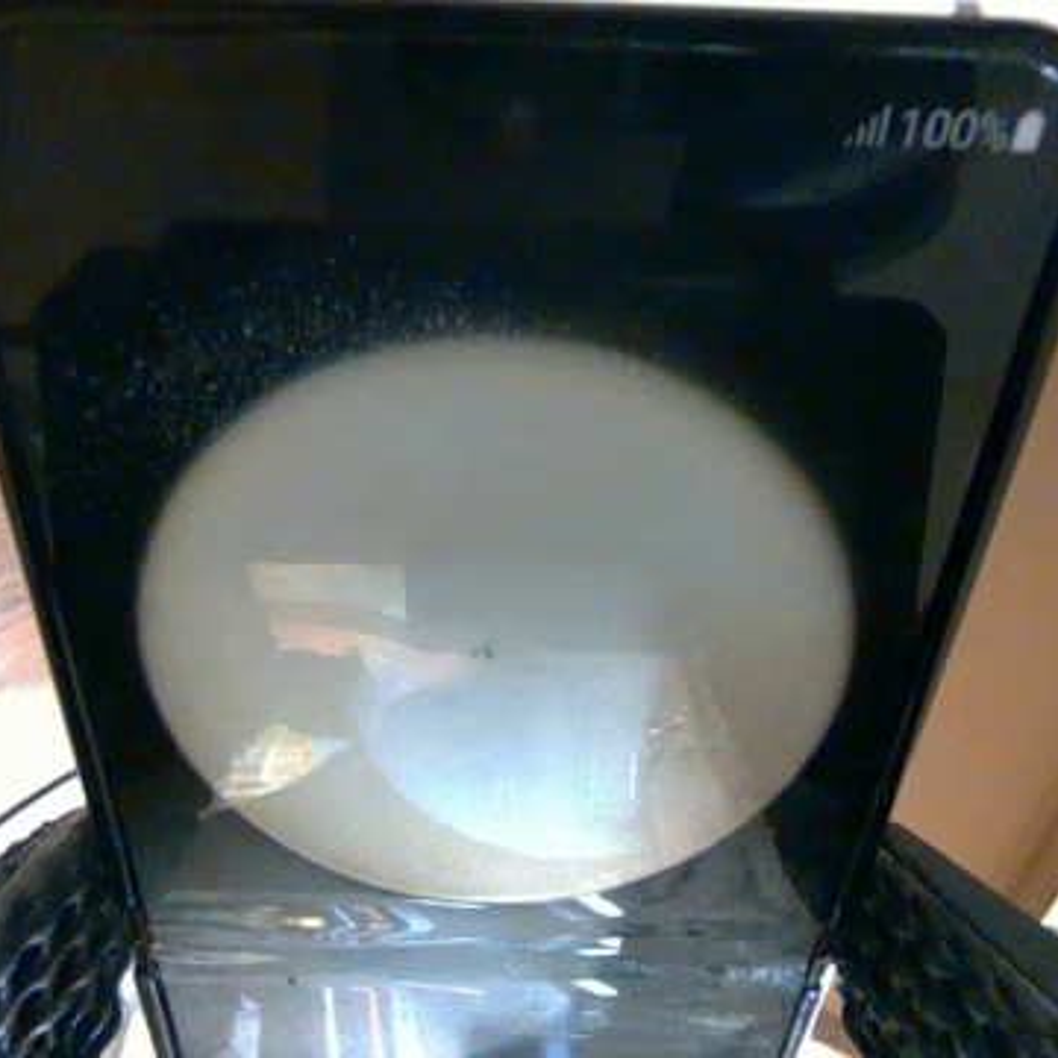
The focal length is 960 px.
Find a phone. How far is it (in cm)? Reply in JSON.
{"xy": [509, 318], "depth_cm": 6.4}
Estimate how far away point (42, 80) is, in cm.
5.7
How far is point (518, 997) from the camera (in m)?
0.097
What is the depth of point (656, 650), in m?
0.076
